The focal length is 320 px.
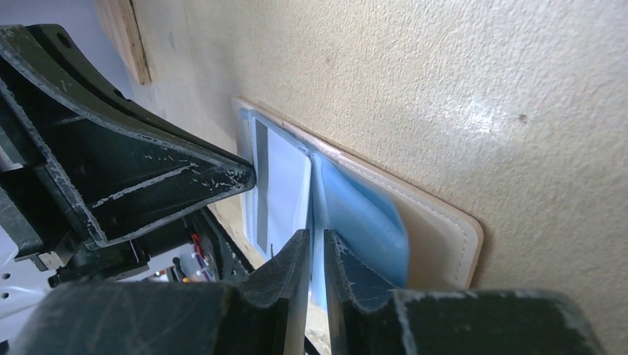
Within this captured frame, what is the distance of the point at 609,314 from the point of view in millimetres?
69

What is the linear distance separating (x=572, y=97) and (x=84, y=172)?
18.3 cm

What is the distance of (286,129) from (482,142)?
0.095 metres

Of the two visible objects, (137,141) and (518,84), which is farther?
(137,141)

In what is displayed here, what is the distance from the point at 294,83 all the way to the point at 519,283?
0.355 feet

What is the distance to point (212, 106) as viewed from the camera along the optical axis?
0.236 m

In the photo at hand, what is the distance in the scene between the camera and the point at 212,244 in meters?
0.356

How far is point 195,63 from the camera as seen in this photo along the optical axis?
0.771ft

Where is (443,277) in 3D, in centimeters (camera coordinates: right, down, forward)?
(4.0, 3.1, 10.3)

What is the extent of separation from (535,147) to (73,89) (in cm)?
16.9

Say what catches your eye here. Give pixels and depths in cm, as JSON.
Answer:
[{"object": "pocket", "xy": [286, 185], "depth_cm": 16.1}]

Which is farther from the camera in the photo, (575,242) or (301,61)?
(301,61)

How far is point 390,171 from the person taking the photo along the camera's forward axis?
10.9 cm

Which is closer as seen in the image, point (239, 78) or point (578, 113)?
point (578, 113)

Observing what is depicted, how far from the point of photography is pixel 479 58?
73 millimetres

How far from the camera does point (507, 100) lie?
0.232 feet

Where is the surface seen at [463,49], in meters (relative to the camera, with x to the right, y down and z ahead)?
(0.034, -0.031, 0.075)

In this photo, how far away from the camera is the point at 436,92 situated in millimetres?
84
